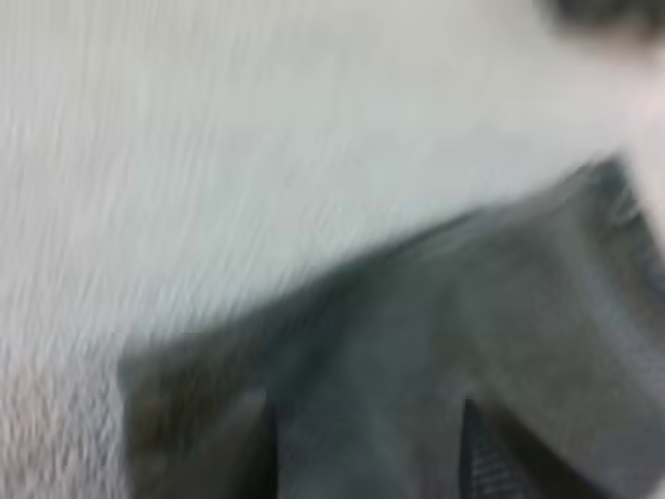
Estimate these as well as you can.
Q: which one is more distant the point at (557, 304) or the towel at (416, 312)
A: the point at (557, 304)
